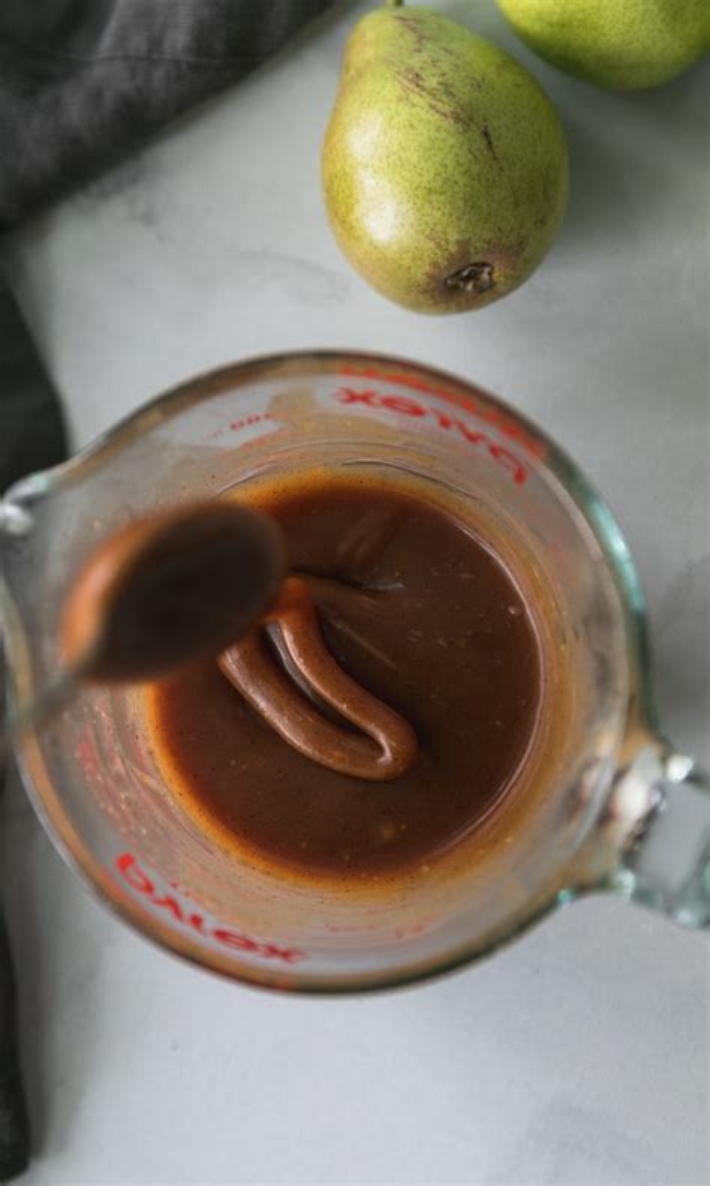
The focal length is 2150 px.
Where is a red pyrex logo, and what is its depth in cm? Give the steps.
Pixel: (439, 420)
Edges: (340, 387), (528, 471)
Apparent size = √((528 − 340)² + (471 − 387)²) = 206 px
Physical size ≈ 3.8 cm
Depth = focal length × physical size ÷ apparent size = 2150 × 3.8 ÷ 206 = 39.7 cm
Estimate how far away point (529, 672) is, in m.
0.416
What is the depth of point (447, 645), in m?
0.413
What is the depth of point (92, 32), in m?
0.459
